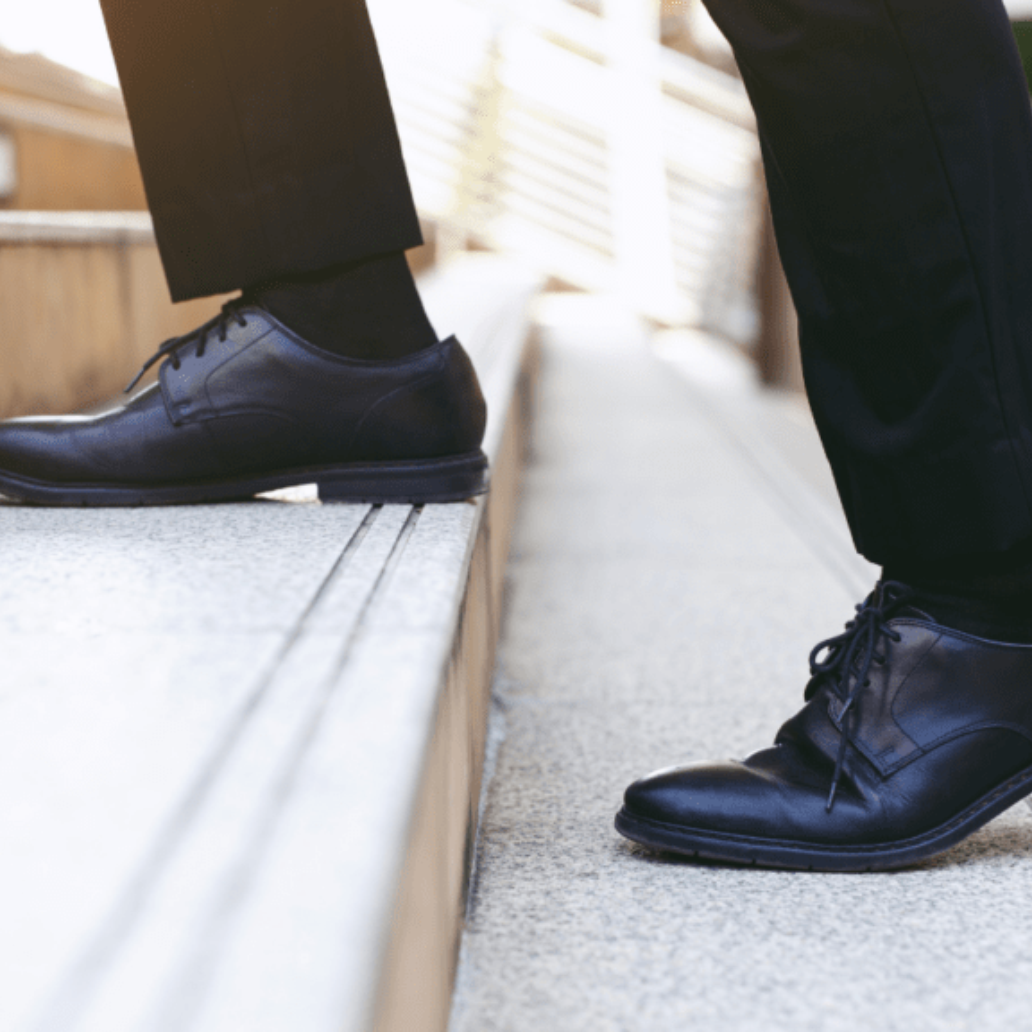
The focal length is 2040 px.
### How long is the shoe heel located at (x=409, y=482) please?
3.7 inches

### distance from the shoe heel located at (x=409, y=482) to the black leather dress shoe located at (x=925, y=739)?
12.4 inches

### Measure the black sock located at (x=1011, y=586) to the shoe sole located at (x=963, y=825), straight line.
4.6 inches

### Guess how far the shoe heel located at (x=409, y=482) is from the lens.
44.7 inches

### Tell me how far into the scene the black leather dress shoe located at (x=925, y=739) sits, measured from the camera.
38.4 inches

